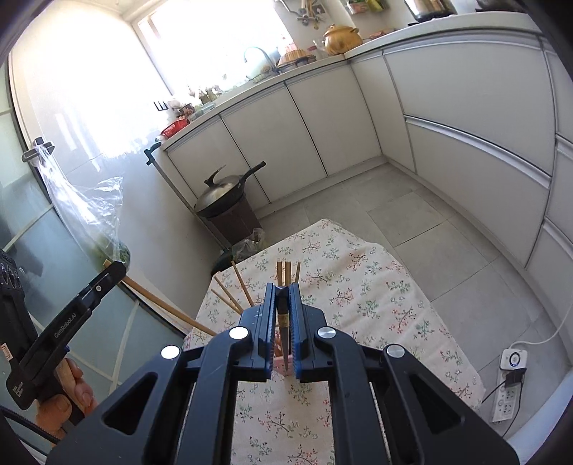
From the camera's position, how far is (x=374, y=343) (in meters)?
0.358

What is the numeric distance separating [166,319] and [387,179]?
1.320 meters

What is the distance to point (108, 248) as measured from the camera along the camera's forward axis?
0.357 metres

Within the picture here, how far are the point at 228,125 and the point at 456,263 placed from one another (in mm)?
1288

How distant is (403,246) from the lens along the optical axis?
811 mm

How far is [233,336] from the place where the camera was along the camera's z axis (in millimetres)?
77

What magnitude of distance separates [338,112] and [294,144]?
1.074 feet

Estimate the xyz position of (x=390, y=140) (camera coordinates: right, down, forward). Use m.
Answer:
(0.608, -0.546, 1.055)

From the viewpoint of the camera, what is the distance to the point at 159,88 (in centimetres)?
128.8

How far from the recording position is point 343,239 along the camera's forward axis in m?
0.607

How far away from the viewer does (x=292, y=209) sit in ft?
4.724

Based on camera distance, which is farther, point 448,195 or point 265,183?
point 265,183

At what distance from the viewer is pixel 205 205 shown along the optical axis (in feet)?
3.446

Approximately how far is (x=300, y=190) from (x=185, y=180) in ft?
2.436

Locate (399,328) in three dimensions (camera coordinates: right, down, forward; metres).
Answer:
(0.222, 0.176, 0.354)

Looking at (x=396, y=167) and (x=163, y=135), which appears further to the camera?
(x=396, y=167)

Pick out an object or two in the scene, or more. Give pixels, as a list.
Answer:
- gold band (283,327)

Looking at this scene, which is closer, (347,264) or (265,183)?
(347,264)
